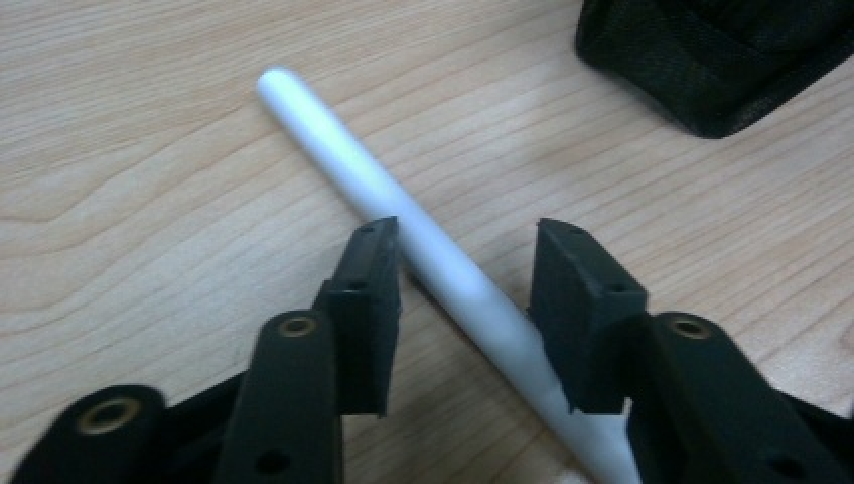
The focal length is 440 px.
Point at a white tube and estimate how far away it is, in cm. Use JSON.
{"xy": [478, 307], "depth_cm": 9.3}
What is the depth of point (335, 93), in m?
0.133
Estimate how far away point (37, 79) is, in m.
0.135
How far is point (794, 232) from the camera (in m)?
0.118
